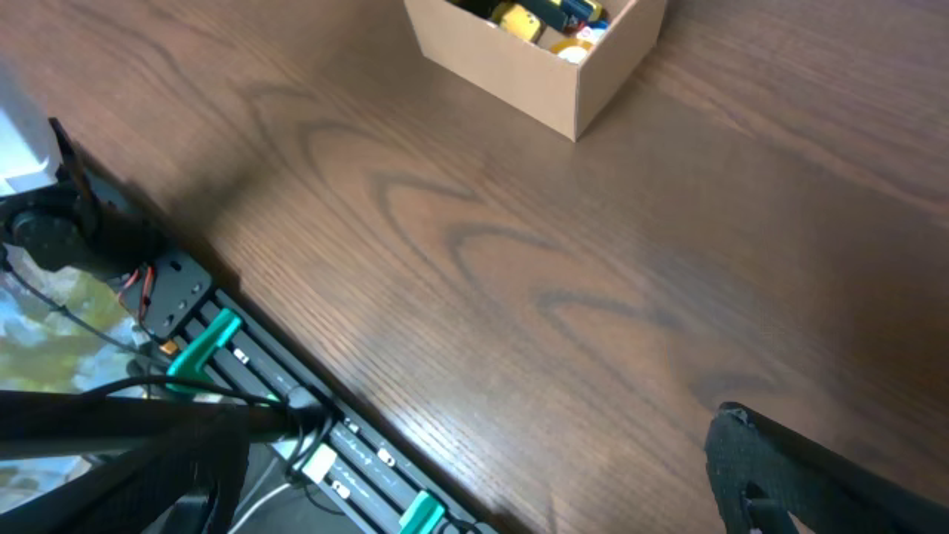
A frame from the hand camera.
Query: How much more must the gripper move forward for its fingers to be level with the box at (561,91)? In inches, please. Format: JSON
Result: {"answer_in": 13.4}
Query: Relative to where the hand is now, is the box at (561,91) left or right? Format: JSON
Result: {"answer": "right"}
